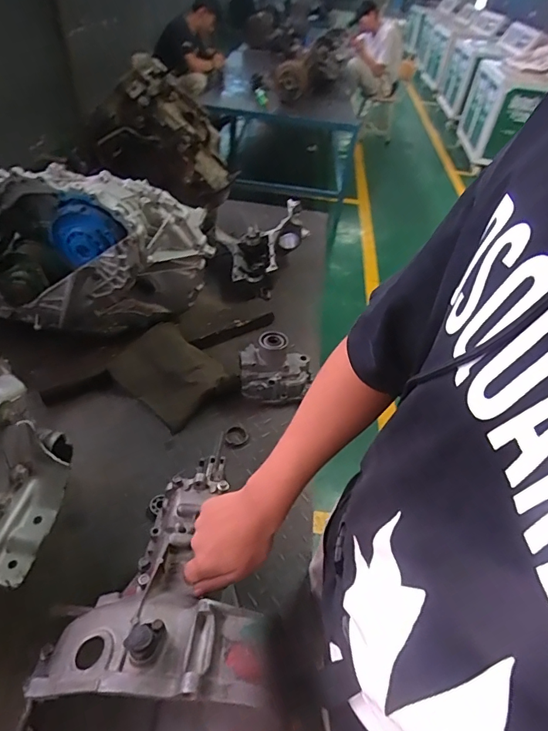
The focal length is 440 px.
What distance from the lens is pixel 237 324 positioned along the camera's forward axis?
1190 mm

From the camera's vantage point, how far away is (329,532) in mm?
587

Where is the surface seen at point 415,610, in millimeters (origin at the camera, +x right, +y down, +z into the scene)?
(91, 159, 286)

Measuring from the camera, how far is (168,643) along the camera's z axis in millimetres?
439

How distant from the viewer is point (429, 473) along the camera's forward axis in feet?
0.947

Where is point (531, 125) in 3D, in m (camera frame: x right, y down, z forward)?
(0.168, -0.156, 0.287)

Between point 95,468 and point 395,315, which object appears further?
point 95,468

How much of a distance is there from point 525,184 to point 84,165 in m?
1.453

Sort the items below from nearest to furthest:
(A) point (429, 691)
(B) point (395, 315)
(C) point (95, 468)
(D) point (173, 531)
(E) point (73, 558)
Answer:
(A) point (429, 691) → (B) point (395, 315) → (D) point (173, 531) → (E) point (73, 558) → (C) point (95, 468)

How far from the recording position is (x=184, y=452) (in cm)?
90.5

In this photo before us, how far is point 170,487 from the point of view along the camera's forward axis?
67.9 cm

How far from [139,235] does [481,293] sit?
78.2cm

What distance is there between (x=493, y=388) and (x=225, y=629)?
0.367m

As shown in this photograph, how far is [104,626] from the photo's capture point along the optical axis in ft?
1.503

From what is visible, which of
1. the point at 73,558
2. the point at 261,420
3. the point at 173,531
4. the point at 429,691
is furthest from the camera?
the point at 261,420

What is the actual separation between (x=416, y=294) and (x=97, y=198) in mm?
709

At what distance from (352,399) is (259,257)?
3.096 feet

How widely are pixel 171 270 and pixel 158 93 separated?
1.934 ft

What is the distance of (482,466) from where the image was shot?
24.2 cm

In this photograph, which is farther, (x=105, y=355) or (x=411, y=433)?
(x=105, y=355)

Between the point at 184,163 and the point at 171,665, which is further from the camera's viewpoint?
the point at 184,163

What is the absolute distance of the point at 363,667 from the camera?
34.8 centimetres

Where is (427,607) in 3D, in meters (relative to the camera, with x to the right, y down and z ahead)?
(0.095, 0.150, 0.274)
